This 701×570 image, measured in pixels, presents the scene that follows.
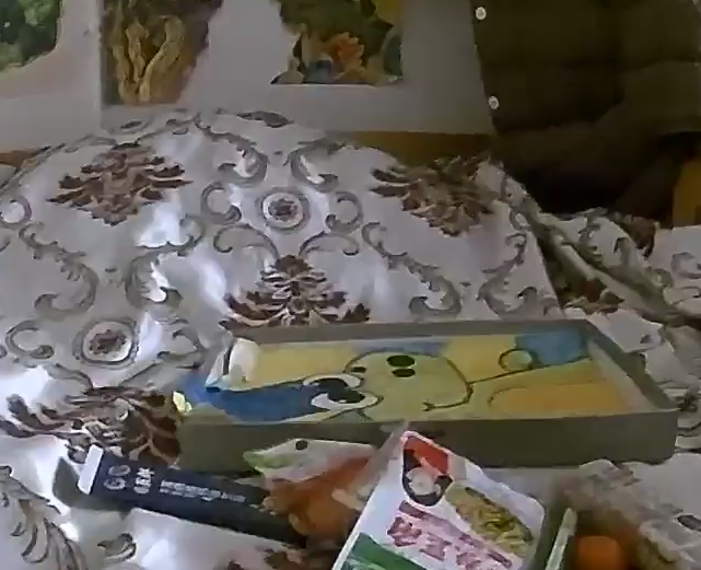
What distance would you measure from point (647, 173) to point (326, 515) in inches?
31.10

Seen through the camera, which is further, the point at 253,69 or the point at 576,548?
the point at 253,69

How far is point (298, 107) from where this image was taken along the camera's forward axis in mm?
1415

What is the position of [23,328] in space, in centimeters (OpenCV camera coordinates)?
(-30.5, 3.5, 72.0)

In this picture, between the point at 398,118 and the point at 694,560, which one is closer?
the point at 694,560

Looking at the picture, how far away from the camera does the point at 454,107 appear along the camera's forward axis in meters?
1.487

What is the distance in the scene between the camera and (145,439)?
0.551 m

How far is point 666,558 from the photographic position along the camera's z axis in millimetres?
383

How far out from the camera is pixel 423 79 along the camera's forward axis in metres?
1.464

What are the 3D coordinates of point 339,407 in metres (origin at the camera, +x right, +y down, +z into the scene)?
(-0.009, 0.098, 0.650)

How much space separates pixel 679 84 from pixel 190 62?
31.64 inches

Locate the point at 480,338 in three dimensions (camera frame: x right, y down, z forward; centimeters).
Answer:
(12.6, 4.8, 77.9)

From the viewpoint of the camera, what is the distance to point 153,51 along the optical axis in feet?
4.372

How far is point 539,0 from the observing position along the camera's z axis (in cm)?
110.4

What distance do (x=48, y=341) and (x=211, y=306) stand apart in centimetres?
16.8

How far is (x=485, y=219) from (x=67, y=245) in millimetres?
506

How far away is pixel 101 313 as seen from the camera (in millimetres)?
760

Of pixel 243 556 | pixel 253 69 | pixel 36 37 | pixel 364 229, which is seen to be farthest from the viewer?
pixel 253 69

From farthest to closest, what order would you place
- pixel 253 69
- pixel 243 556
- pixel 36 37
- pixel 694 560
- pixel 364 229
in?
pixel 253 69 > pixel 36 37 > pixel 364 229 > pixel 243 556 > pixel 694 560

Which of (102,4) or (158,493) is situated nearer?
(158,493)

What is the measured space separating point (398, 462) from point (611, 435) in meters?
0.175

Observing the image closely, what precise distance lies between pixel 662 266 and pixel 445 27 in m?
0.768

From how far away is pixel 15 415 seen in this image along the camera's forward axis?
1.780ft
